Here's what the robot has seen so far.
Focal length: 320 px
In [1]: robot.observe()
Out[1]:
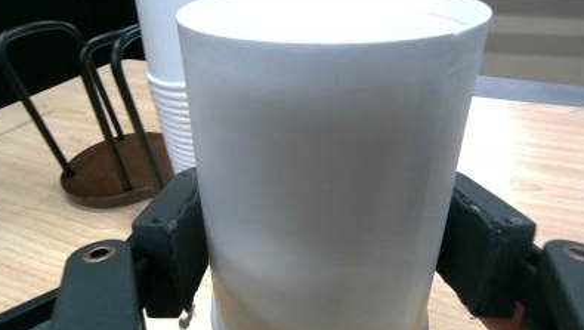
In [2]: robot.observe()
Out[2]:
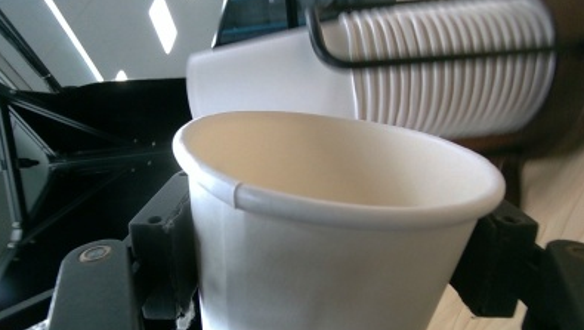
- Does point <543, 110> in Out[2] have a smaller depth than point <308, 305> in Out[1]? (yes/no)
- no
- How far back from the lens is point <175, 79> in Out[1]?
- roughly 190 millimetres
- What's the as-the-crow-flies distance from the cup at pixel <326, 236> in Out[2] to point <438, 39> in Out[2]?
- roughly 147 millimetres
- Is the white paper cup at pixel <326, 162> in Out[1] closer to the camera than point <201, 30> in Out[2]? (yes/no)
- yes
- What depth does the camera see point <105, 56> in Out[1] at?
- roughly 1268 millimetres
